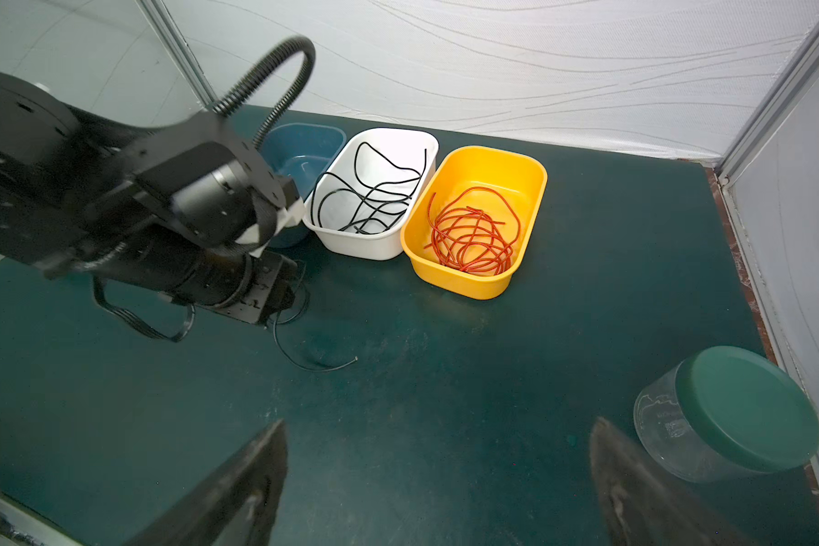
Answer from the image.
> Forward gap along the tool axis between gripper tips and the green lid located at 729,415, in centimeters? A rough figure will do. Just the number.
9
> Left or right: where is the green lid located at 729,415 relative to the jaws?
right
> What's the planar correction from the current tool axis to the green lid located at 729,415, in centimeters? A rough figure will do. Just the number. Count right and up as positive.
21, -10
